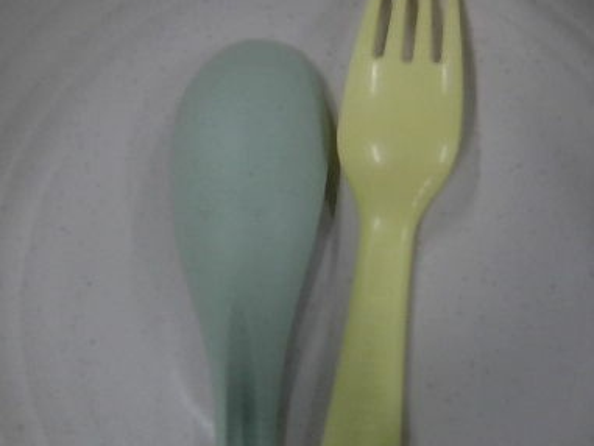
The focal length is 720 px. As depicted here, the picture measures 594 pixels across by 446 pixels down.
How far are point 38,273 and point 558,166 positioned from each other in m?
0.123

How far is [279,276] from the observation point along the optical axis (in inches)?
6.17

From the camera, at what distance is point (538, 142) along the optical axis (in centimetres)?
16.6

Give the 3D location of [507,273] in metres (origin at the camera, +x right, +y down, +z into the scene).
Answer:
(0.049, 0.012, 0.167)

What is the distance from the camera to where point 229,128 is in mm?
156

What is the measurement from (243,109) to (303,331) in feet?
0.173

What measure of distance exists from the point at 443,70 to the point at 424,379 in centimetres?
7.0

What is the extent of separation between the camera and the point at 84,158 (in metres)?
0.171

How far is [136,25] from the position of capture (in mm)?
167

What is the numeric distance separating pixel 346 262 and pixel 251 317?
0.027 metres

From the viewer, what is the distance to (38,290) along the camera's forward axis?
17.1 cm

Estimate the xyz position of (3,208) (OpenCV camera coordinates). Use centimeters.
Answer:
(-6.8, -0.3, 16.8)

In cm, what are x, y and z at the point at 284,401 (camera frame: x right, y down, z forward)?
(-0.3, 4.2, 16.8)

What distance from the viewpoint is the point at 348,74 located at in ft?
0.534

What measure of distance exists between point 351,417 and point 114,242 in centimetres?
6.9

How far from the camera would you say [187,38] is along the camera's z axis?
6.67 inches

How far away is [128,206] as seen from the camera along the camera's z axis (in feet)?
0.564

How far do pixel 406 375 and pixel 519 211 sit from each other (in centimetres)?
4.6
